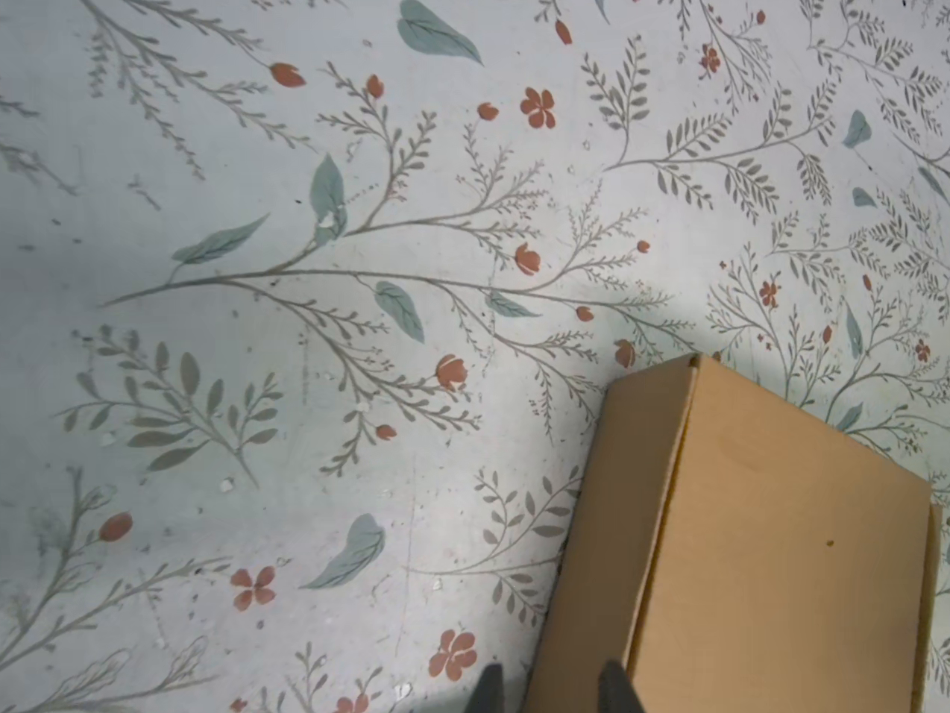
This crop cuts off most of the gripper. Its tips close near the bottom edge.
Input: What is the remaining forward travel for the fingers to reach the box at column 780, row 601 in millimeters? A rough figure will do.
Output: 59 mm
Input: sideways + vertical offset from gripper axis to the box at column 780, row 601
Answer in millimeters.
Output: 77 mm right, then 41 mm down
